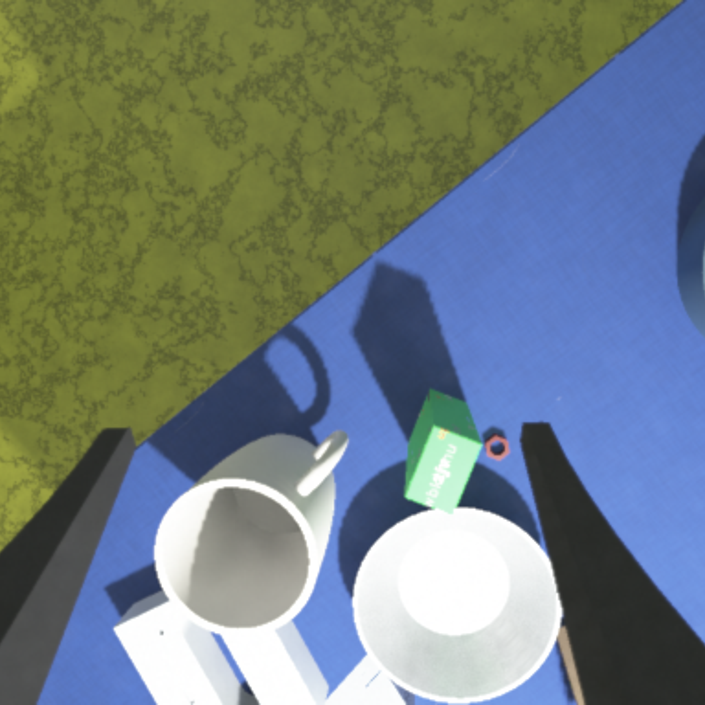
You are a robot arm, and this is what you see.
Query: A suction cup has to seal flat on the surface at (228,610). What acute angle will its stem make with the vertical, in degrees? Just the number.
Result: 90
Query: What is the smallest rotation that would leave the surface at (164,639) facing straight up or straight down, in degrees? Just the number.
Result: 1
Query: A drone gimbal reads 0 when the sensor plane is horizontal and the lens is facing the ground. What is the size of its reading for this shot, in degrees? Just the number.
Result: 9
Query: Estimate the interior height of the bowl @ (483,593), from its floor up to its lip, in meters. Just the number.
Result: 0.03
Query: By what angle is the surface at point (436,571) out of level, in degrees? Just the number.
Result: 0
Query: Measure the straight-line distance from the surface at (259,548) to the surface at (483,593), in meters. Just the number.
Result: 0.17
